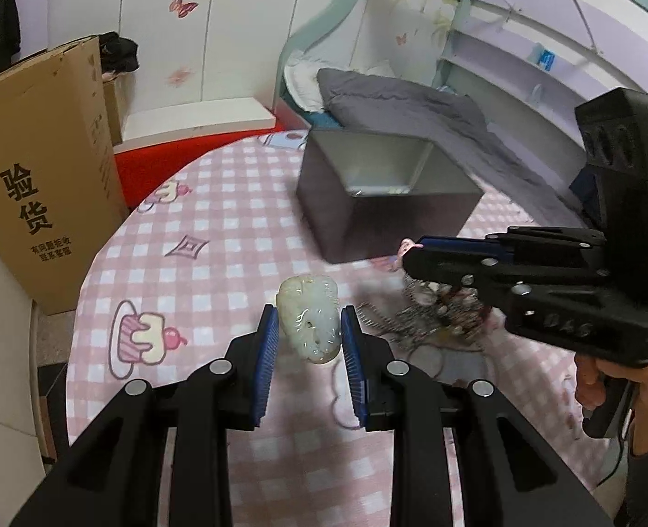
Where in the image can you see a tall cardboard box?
(31, 189)

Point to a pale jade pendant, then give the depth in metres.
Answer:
[308,309], 0.126 metres

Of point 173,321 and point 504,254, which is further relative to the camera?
point 173,321

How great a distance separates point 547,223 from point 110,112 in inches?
61.39

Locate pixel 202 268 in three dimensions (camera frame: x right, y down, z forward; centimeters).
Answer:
(-8.5, 0.4, 18.7)

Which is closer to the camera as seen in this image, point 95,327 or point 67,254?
point 95,327

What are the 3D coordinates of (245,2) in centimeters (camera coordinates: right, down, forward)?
(-32.2, -110.7, 80.2)

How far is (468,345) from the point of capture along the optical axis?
0.19 metres

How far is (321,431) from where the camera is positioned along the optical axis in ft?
0.45

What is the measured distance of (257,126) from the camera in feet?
3.41

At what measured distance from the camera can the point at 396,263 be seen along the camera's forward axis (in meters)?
0.23

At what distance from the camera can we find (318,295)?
13.2cm

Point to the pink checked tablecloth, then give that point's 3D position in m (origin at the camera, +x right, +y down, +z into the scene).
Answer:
(216,254), at (-0.078, -0.006, 0.198)

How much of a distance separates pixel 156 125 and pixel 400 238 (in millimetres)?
1106

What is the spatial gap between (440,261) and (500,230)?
243mm

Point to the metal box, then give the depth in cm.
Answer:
[382,217], 19.2 cm

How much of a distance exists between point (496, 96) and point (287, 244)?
1.86m

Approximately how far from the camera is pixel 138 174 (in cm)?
86.8

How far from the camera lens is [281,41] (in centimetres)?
103.6

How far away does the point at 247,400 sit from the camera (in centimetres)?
7.0

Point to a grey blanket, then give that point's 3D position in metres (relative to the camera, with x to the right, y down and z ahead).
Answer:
(401,97), at (0.378, -0.780, 1.162)

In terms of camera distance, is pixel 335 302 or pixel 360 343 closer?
pixel 360 343
